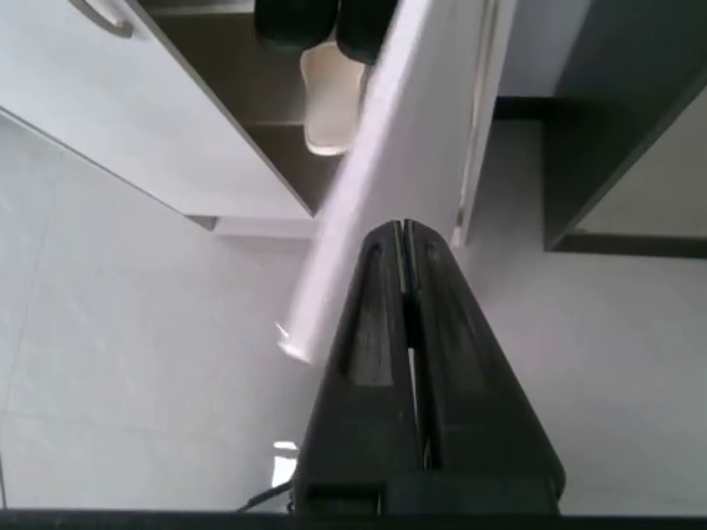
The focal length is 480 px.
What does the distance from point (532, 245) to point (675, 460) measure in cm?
50.2

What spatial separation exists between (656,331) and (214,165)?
0.893 m

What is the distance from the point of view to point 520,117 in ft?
3.430

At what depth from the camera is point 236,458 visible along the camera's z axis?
1073mm

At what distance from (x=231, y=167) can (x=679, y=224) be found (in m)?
0.700

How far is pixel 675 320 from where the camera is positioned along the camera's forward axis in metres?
0.945

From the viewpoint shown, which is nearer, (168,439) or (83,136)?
(83,136)

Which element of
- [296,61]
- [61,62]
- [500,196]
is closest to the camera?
[61,62]

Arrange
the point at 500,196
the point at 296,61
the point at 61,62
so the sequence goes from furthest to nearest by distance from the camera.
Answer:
the point at 500,196 > the point at 296,61 > the point at 61,62

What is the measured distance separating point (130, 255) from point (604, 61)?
3.451 feet

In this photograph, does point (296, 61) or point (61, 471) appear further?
point (61, 471)

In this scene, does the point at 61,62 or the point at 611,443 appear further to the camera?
the point at 611,443

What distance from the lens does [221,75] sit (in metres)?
0.734

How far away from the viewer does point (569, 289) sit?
3.246 ft

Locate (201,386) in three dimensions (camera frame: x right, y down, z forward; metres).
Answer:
(-0.345, 0.275, 1.104)

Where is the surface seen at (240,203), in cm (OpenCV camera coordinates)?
(-20.3, -11.2, 88.1)

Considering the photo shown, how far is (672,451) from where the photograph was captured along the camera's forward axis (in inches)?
36.25

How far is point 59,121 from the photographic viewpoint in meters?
0.596

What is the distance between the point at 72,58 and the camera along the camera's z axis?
18.17 inches

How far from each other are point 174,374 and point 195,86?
0.800m

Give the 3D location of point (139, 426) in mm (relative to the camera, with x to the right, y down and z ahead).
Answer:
(-492, 370, 1122)

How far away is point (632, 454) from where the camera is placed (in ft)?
3.060

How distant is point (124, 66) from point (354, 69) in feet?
1.054
